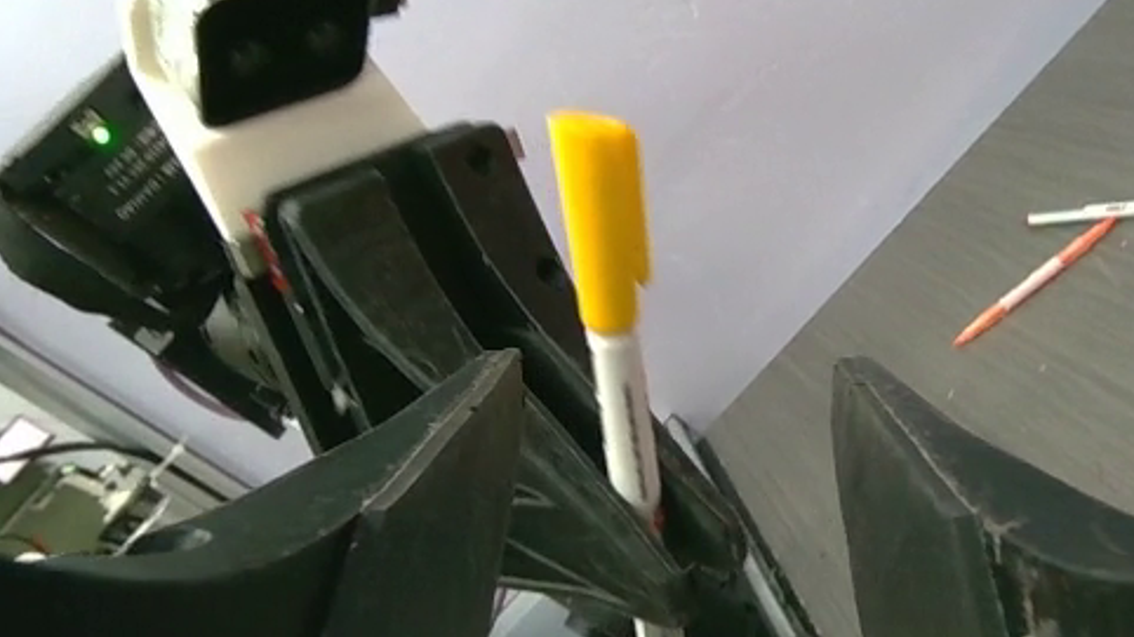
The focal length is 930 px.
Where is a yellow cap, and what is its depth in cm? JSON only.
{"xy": [594, 146], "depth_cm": 15.8}
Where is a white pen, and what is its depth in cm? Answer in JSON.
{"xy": [1121, 210], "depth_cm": 61.3}
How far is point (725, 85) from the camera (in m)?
0.826
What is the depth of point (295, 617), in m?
0.065
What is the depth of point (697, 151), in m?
0.836
